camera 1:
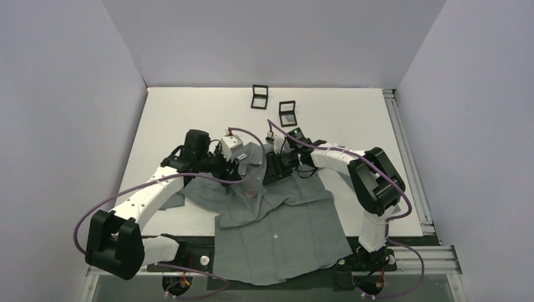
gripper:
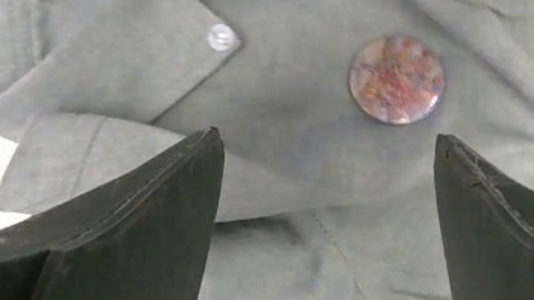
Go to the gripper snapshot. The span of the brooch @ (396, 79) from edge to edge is 43mm.
